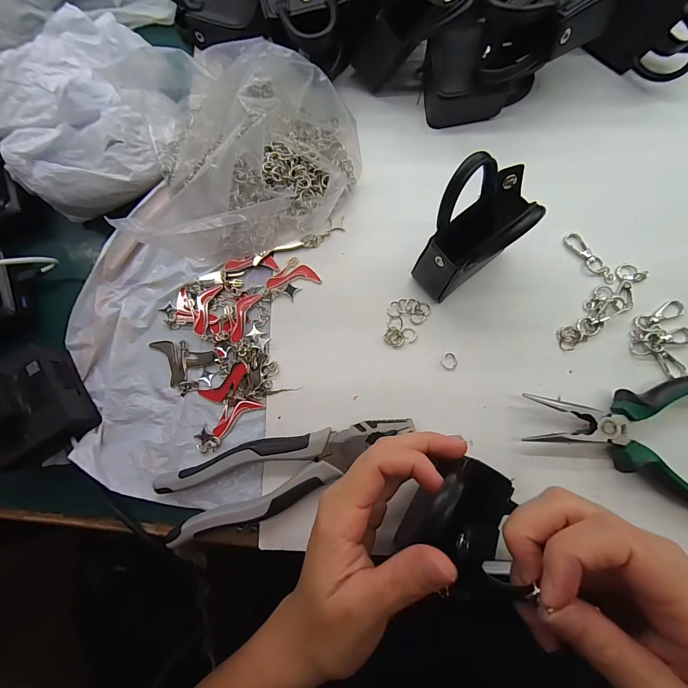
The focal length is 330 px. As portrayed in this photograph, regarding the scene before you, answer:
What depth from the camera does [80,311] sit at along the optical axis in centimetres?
28.8

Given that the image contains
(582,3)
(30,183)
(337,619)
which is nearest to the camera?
(337,619)

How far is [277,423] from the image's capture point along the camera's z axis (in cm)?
26.7

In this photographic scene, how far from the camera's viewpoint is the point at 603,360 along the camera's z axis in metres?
0.26

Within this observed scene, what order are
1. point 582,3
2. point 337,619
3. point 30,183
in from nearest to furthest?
point 337,619
point 582,3
point 30,183

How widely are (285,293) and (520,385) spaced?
206 mm

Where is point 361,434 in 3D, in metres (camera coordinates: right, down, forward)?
(0.013, 0.068, 0.248)

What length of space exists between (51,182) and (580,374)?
44.7 cm

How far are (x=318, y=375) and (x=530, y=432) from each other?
0.17 meters

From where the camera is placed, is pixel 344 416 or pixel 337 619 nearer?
pixel 337 619

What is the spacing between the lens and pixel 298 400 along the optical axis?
0.27m

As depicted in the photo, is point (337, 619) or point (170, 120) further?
point (170, 120)

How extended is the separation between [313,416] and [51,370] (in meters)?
0.21

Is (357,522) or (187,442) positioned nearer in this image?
(357,522)

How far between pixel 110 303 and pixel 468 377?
1.005 ft

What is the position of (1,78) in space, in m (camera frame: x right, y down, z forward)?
(-0.270, -0.209, 0.261)

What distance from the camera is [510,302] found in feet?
0.90

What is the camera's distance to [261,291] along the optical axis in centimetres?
29.1

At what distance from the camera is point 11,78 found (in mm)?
263

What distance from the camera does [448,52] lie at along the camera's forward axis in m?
0.28

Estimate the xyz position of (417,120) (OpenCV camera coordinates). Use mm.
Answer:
(69, -208, 310)

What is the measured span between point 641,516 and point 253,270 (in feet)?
1.16

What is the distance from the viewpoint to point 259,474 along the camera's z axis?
0.865ft
